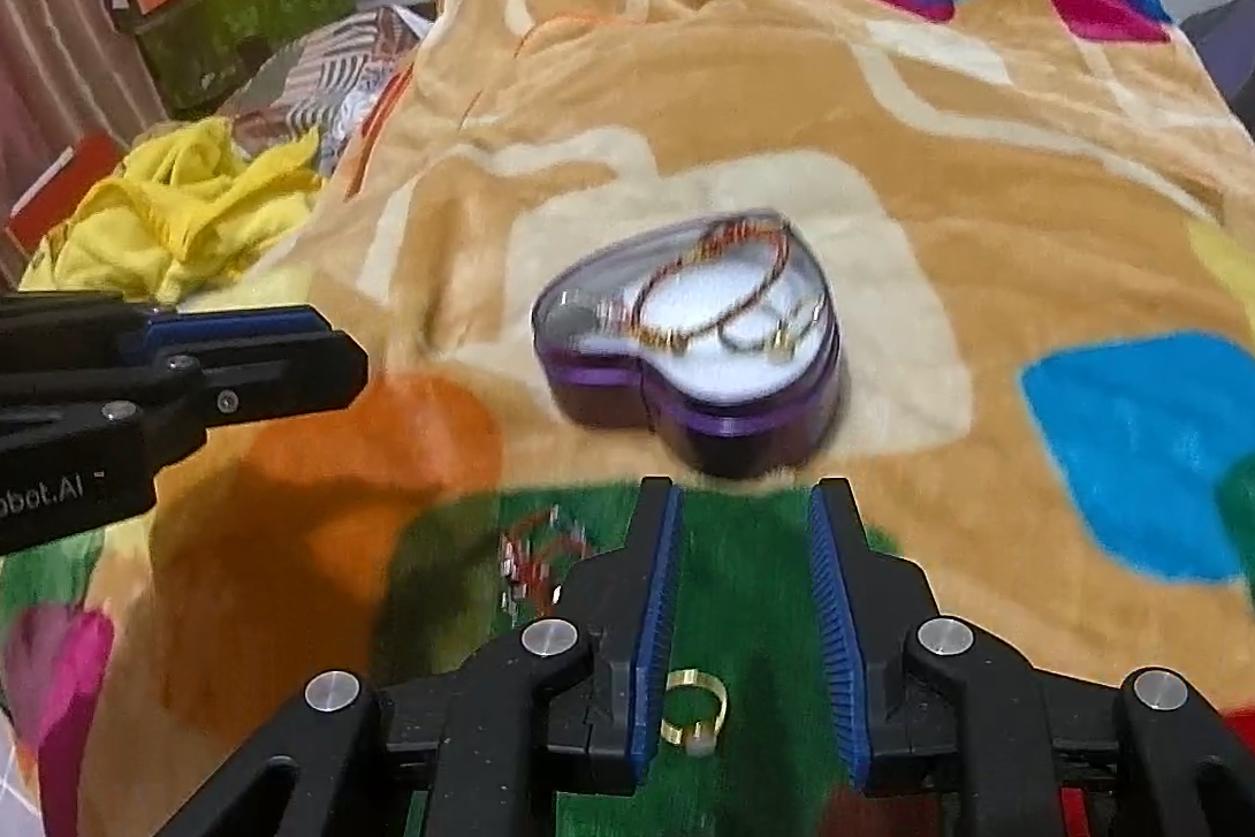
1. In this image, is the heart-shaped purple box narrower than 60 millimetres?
no
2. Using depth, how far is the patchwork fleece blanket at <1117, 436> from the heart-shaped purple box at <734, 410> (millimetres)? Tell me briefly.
Close to 124 millimetres.
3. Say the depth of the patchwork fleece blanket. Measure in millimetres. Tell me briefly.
About 202 millimetres.
